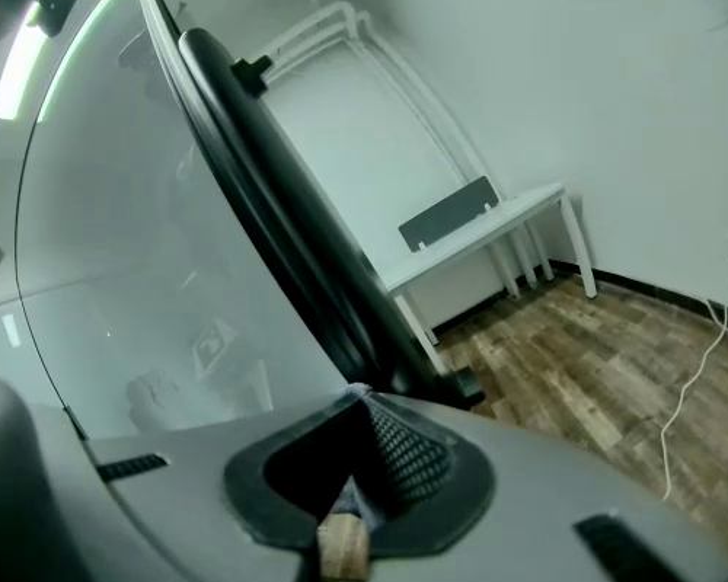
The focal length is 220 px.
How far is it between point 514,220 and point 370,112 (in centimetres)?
136.0

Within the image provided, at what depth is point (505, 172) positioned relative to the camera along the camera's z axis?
134.7 cm

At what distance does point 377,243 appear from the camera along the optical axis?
1709mm

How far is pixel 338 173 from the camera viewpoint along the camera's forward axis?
5.251 feet

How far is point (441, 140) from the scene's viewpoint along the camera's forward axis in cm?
144.9

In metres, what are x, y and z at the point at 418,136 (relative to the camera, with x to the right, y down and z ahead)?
(0.424, -1.201, 1.469)

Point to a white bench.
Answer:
(478,229)

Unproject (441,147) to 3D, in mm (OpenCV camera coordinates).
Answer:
(601, -1105, 1466)

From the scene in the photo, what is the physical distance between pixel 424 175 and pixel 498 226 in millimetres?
831

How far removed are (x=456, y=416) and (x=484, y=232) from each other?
118.8 centimetres

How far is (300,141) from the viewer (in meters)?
1.547

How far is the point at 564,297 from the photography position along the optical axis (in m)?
1.165

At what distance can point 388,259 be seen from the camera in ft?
5.665

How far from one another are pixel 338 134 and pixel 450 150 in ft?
2.904

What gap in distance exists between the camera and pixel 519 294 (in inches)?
60.69
